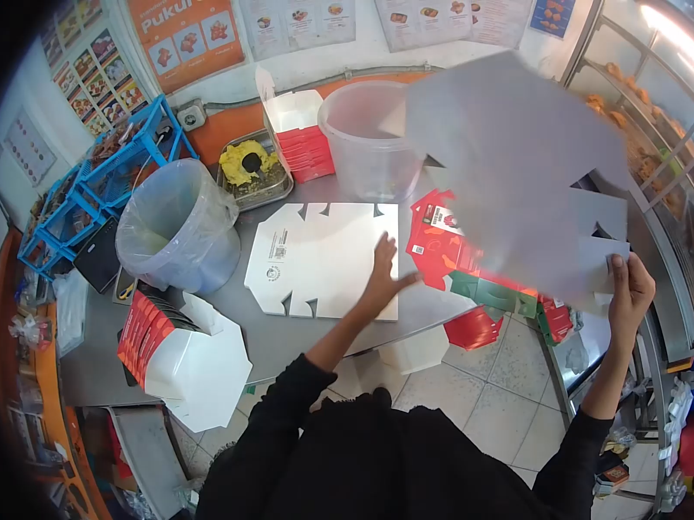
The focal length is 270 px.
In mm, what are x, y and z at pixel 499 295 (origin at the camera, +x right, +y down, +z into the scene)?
(332, 79, 515)

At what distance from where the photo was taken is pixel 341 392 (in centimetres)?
119.1

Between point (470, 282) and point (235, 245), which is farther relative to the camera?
point (235, 245)

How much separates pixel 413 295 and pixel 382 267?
190 mm

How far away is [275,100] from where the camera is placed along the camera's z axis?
0.604 meters

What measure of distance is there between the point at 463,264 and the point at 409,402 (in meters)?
0.890

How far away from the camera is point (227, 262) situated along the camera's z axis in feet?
1.918

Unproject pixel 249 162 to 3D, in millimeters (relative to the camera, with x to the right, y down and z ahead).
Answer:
(-286, -277, 696)

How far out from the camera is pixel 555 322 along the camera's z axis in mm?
1000

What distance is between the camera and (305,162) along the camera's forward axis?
64.0 centimetres

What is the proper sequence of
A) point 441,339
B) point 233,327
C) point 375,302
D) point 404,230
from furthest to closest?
point 441,339 > point 404,230 > point 233,327 > point 375,302

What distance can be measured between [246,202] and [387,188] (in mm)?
379

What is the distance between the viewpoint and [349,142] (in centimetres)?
46.9

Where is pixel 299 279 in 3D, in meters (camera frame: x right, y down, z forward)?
(-0.101, 0.041, 0.569)

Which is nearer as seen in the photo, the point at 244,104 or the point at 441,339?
the point at 244,104

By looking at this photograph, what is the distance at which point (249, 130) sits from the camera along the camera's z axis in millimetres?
780

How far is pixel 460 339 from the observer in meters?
0.991

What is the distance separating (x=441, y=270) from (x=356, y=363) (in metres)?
0.833

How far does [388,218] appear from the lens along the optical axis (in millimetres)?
611

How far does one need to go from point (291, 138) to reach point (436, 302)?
0.487 metres

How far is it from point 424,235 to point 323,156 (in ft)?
1.033

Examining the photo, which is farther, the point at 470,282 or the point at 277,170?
the point at 277,170

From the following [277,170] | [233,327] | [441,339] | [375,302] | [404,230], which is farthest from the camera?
[441,339]
